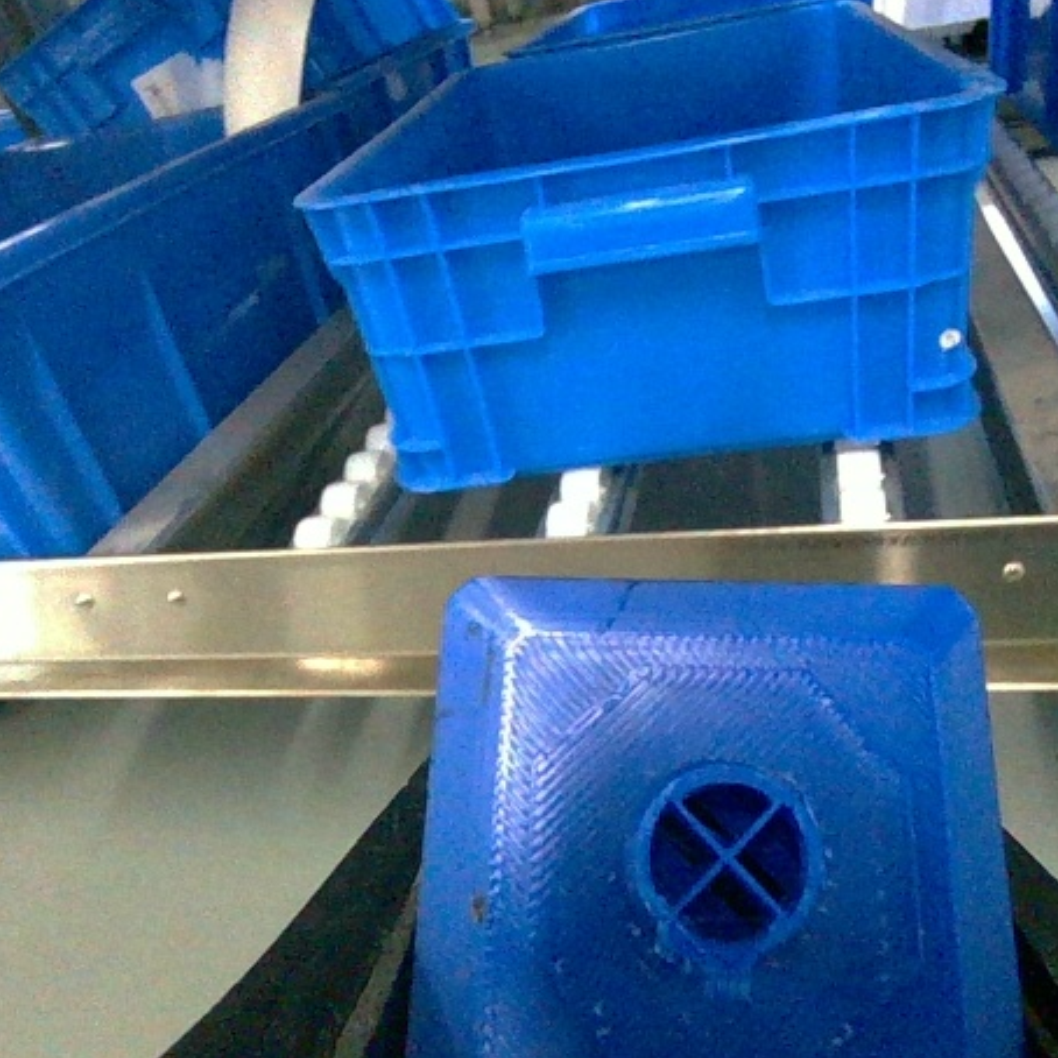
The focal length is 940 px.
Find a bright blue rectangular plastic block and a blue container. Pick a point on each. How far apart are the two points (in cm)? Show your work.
Bright blue rectangular plastic block: pixel (716, 842), depth ~ 6.5 cm
Blue container: pixel (68, 306), depth ~ 50.2 cm
Difference across the image ~ 33.6 cm
Depth difference = 50.2 - 6.5 = 43.7 cm
Distance = sqrt(difference across the image**2 + depth difference**2) = sqrt(33.6**2 + 43.7**2) = 55.1 cm
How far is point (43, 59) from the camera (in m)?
0.90
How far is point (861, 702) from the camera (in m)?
0.07
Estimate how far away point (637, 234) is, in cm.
41.8
